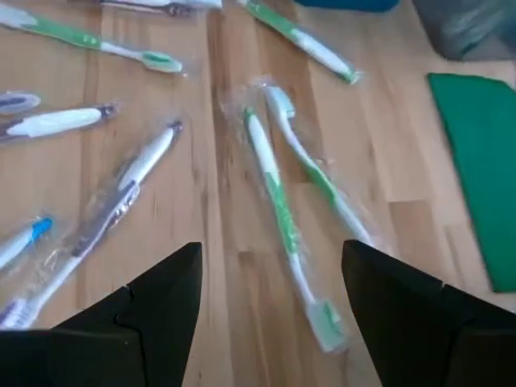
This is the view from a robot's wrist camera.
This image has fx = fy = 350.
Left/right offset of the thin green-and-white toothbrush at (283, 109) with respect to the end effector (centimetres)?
1.9 cm right
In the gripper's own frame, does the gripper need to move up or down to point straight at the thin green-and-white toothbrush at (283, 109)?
up
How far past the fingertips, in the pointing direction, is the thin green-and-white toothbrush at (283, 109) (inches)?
7.4 in
